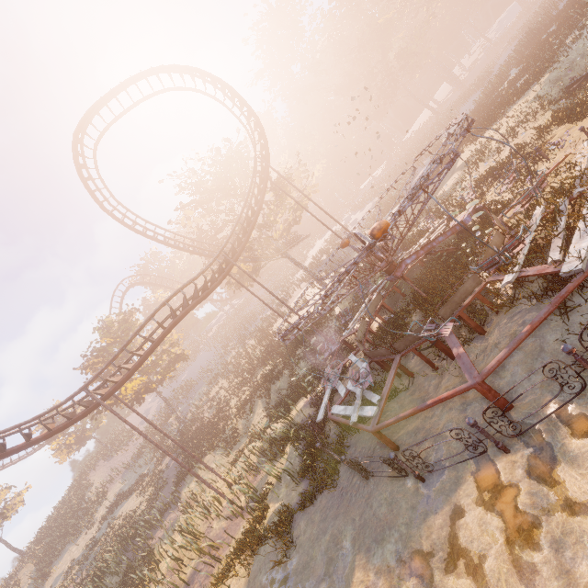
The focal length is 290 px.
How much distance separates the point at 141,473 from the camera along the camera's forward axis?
35.4 m

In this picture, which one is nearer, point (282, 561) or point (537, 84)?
point (282, 561)

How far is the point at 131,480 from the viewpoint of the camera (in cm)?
3606

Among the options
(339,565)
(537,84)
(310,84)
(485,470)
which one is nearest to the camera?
(485,470)

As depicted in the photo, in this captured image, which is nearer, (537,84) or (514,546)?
(514,546)

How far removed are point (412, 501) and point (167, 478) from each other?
28547 mm

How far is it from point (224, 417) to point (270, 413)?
330 inches

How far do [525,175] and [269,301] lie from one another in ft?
140

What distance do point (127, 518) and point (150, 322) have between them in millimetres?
54935

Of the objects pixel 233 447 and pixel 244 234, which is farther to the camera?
pixel 233 447

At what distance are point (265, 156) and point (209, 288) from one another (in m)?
11.1

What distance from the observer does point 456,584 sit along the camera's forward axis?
4.71 meters

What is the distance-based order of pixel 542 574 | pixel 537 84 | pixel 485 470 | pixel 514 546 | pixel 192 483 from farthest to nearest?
pixel 192 483 > pixel 537 84 > pixel 485 470 > pixel 514 546 > pixel 542 574

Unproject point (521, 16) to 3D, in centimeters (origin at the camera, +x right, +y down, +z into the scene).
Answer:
(4525, -5512, 5850)

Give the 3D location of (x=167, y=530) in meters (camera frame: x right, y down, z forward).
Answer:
(-8.59, 16.09, 20.00)

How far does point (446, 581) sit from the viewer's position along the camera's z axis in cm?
487

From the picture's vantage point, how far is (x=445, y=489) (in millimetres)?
6008

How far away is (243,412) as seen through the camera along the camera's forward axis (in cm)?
2473

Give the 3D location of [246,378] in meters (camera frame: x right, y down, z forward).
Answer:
(-5.13, 9.12, 31.89)

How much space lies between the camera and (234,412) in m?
28.2

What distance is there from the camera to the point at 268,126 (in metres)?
59.9

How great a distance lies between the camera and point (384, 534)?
648 centimetres

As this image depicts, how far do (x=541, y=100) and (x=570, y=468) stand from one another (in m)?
19.5
